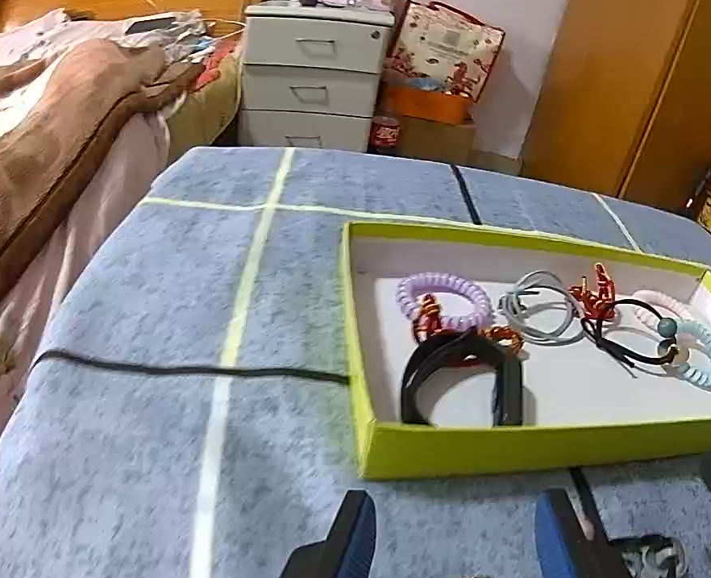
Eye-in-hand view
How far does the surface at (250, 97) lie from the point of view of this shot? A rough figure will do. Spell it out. one hundred thirty-one centimetres
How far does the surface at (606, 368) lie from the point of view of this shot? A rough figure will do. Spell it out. twenty-five centimetres
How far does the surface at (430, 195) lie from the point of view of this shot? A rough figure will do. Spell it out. forty centimetres
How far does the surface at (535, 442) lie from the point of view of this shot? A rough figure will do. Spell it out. seventeen centimetres
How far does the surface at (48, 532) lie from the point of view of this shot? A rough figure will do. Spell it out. fourteen centimetres
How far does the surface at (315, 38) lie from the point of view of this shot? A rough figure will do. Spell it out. one hundred twenty-one centimetres
